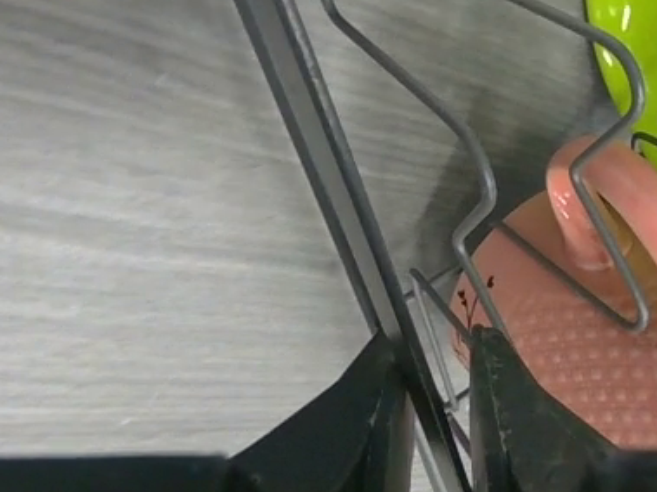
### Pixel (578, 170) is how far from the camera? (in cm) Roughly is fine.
About 18 centimeters.

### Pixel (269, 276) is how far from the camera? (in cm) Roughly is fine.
About 23 centimeters.

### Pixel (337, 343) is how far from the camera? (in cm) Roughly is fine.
About 26 centimeters.

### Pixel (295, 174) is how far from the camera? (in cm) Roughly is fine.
About 22 centimeters.

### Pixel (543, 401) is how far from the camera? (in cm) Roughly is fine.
About 10 centimeters.

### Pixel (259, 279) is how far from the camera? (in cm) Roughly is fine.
About 23 centimeters.

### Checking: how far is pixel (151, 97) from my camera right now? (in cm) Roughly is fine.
It's about 19 centimeters away.

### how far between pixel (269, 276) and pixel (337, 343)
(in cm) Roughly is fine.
Close to 4 centimeters.

